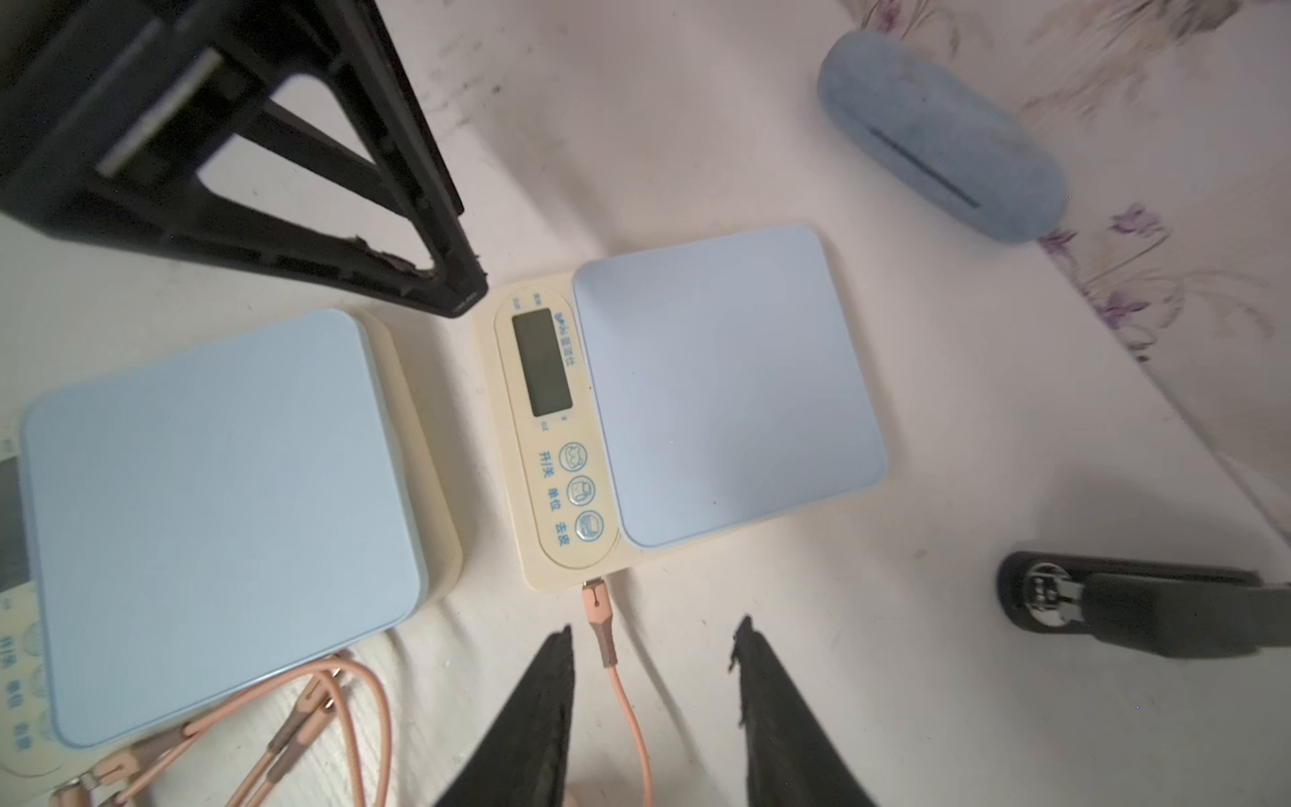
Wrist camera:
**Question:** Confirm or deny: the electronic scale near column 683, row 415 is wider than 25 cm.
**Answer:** no

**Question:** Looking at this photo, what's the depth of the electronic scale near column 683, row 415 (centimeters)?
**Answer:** 20.5 cm

